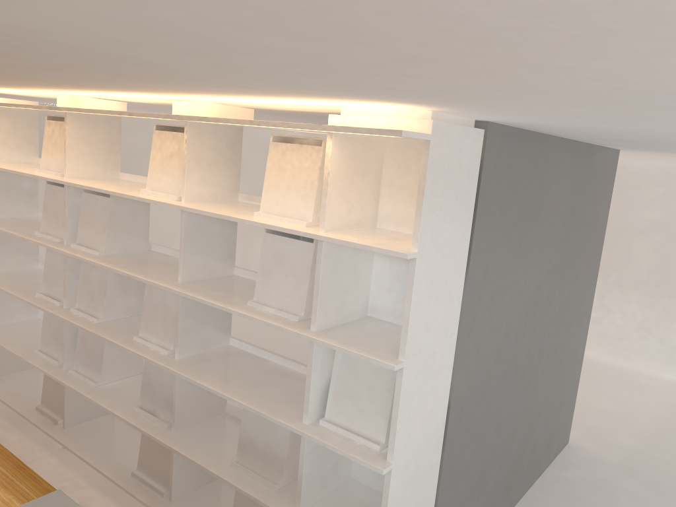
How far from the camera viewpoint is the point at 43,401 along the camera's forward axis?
3.26 meters

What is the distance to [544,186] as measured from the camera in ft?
7.96

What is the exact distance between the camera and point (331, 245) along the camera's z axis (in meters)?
1.90

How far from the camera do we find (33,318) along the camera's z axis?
373cm

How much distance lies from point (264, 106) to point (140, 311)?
1.34 metres

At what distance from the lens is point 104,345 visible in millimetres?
2856

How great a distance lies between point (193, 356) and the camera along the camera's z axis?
2.49 m

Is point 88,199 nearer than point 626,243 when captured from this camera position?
Yes

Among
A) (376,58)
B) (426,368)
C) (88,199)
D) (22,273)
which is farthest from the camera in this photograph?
(22,273)

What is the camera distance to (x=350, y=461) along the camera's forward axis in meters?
2.25

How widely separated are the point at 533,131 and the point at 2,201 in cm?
299

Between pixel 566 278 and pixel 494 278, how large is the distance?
3.18 ft

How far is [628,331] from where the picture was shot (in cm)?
519

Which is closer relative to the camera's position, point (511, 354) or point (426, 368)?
point (426, 368)

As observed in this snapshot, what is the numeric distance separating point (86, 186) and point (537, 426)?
2.48 metres

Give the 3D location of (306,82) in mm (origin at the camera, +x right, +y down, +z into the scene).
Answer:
(-64, -346, 1186)

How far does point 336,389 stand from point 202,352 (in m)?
0.80

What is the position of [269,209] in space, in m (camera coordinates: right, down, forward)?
(-0.24, -0.16, 2.08)

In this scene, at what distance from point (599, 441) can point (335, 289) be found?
8.75 feet

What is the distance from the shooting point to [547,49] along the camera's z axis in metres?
0.61

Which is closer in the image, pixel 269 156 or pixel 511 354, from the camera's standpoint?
pixel 269 156

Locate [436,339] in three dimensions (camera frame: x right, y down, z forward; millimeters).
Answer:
(315, 275, 1867)

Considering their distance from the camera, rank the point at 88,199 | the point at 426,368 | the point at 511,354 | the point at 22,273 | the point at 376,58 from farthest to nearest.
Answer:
1. the point at 22,273
2. the point at 88,199
3. the point at 511,354
4. the point at 426,368
5. the point at 376,58
